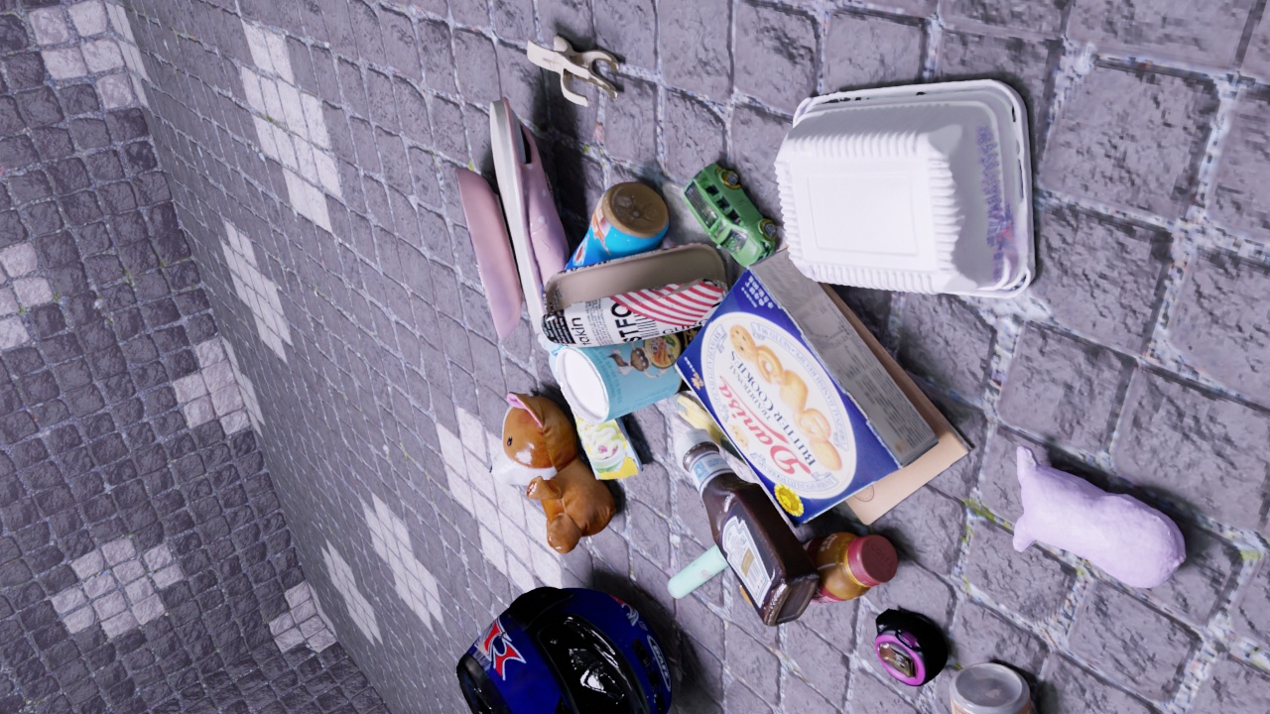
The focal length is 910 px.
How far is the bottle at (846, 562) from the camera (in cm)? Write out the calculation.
Opposite edges: (806, 550), (896, 551)
True size ≈ 8.0 cm
Size in the image = √((896 − 806)² + (551 − 550)²) = 90 px
Depth = focal length × true size / size in the image = 910 × 8.0 / 90 = 80.9 cm
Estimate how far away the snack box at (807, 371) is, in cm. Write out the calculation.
Opposite edges: (747, 268), (901, 469)
True size ≈ 20.2 cm
Size in the image = √((901 − 747)² + (469 − 268)²) = 253 px
Depth = focal length × true size / size in the image = 910 × 20.2 / 253 = 72.7 cm
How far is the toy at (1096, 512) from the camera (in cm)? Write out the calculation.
Opposite edges: (1018, 481), (1185, 559)
True size ≈ 11.8 cm
Size in the image = √((1185 − 1018)² + (559 − 481)²) = 184 px
Depth = focal length × true size / size in the image = 910 × 11.8 / 184 = 58.4 cm
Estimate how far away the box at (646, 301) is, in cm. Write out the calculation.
Opposite edges: (541, 319), (726, 281)
True size ≈ 16.3 cm
Size in the image = √((726 − 541)² + (319 − 281)²) = 189 px
Depth = focal length × true size / size in the image = 910 × 16.3 / 189 = 78.5 cm
